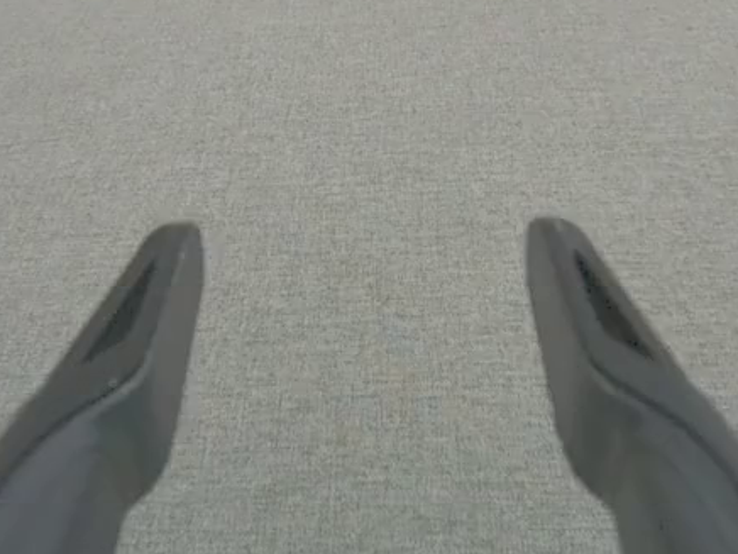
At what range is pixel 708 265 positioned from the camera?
0.853 feet

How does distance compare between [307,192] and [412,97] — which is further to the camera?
[412,97]

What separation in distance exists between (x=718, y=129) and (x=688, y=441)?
0.255 m

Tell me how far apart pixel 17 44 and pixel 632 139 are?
301mm

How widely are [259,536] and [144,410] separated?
145mm

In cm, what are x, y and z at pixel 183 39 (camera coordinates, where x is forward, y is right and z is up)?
(38.1, -8.8, 11.4)

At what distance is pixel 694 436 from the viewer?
0.078 m

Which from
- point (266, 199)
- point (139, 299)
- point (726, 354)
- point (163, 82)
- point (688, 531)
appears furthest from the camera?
point (163, 82)

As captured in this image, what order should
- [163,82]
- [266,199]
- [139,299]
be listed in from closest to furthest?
[139,299]
[266,199]
[163,82]

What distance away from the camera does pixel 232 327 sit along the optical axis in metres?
0.258

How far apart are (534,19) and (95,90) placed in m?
0.201

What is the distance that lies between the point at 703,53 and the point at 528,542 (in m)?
0.225

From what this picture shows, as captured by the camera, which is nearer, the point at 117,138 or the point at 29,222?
the point at 29,222

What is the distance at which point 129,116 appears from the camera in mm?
341

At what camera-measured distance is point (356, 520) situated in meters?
0.218

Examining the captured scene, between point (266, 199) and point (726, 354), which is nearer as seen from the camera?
point (726, 354)

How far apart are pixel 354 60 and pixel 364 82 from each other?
0.020m

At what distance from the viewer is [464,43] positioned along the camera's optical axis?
35.5cm

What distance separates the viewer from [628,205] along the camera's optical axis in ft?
0.915

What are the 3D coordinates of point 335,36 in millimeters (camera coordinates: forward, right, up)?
(368, -15, 111)

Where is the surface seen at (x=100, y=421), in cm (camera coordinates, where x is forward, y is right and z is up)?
(7.6, -2.5, -1.3)

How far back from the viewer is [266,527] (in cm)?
21.9

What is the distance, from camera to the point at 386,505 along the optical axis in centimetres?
22.0
